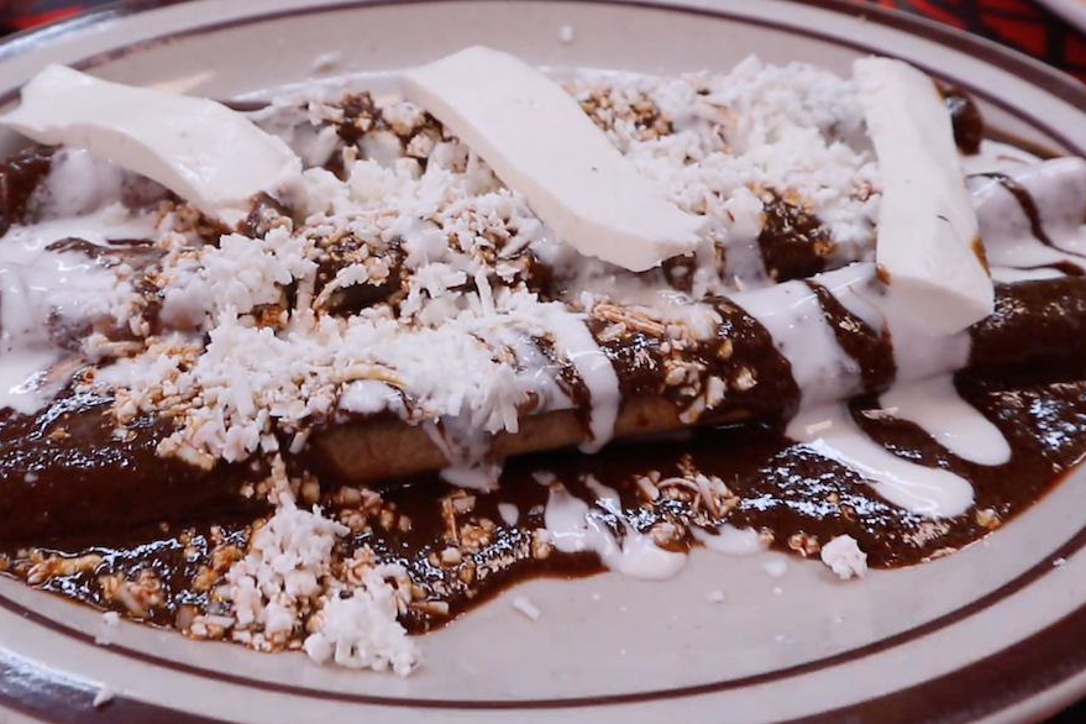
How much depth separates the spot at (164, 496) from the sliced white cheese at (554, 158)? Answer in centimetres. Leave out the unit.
3.5

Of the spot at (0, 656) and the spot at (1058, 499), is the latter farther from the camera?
yes

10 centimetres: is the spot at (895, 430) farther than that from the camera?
yes

